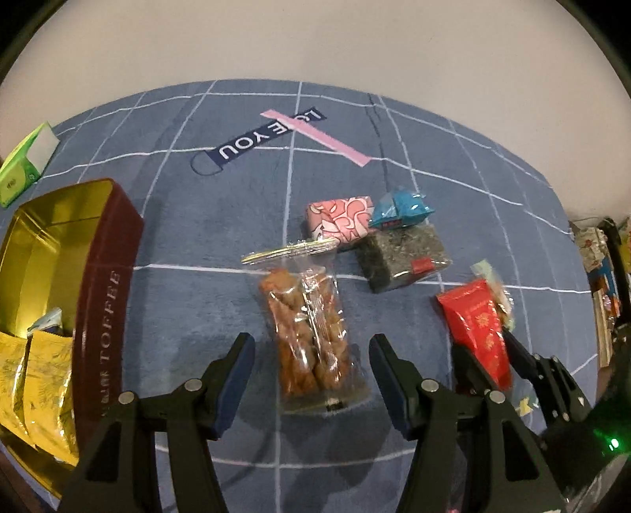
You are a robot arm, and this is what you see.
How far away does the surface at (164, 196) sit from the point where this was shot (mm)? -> 172 mm
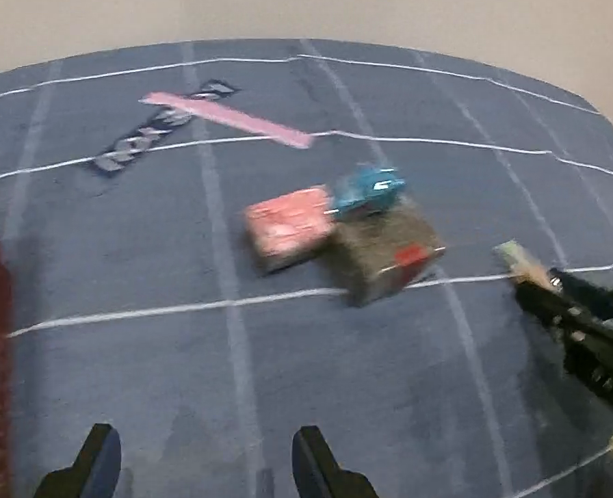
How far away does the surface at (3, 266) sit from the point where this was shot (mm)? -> 175 mm
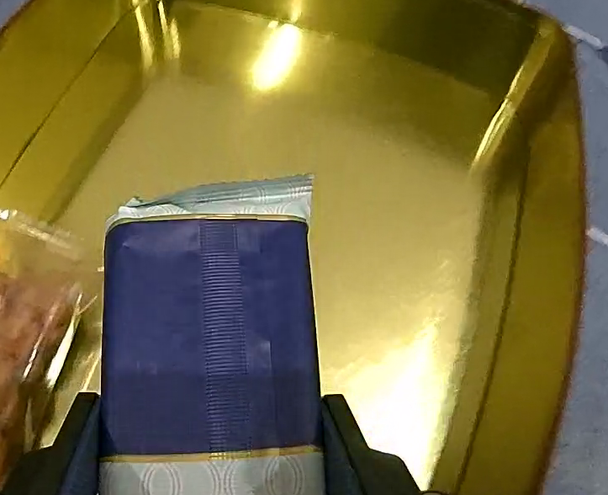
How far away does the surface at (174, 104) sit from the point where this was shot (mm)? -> 183 mm
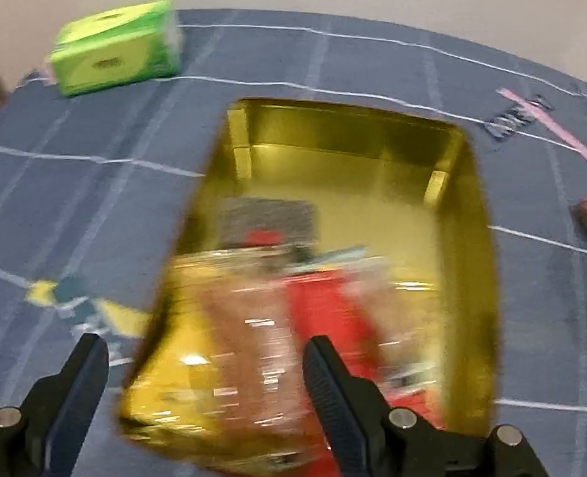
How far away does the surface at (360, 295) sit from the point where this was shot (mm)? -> 179 mm
